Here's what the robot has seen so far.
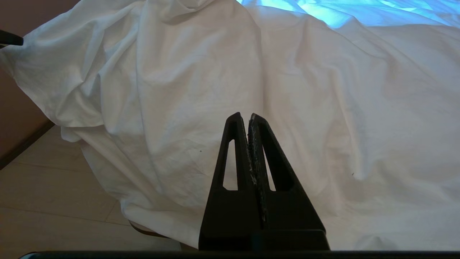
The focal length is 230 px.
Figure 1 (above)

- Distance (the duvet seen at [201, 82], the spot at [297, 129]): 13.3 centimeters
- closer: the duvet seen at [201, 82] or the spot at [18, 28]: The duvet seen at [201, 82]
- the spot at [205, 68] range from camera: 26.1 centimeters
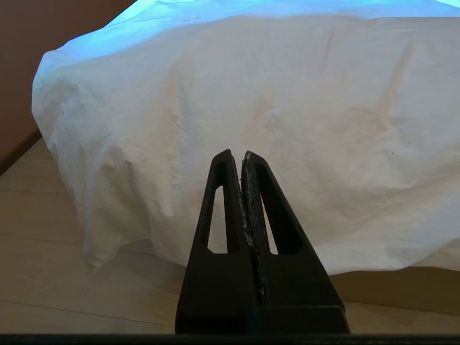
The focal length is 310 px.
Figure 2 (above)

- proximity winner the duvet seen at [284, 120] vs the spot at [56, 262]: The duvet seen at [284, 120]
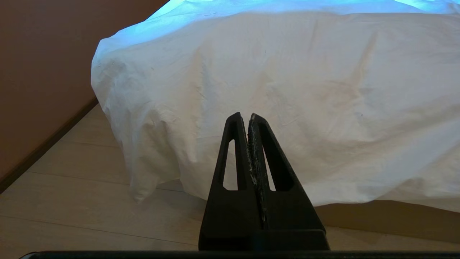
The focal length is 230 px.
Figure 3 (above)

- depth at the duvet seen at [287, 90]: 40.6 centimeters
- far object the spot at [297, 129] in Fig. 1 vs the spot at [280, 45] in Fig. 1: The spot at [280, 45] in Fig. 1
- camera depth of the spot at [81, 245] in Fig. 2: 90.3 centimeters
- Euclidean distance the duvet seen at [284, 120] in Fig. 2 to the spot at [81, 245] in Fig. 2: 76.8 centimeters
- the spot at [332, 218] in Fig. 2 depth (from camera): 42.2 centimeters
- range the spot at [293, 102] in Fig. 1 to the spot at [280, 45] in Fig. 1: 12.4 centimeters
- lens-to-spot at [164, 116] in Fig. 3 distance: 42.4 centimeters
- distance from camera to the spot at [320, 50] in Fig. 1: 37.1 centimeters
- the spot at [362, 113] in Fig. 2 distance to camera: 41.4 centimeters
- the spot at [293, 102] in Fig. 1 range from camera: 31.1 centimeters
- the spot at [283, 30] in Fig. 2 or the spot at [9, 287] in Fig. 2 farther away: The spot at [9, 287] in Fig. 2
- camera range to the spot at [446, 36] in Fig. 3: 44.7 centimeters
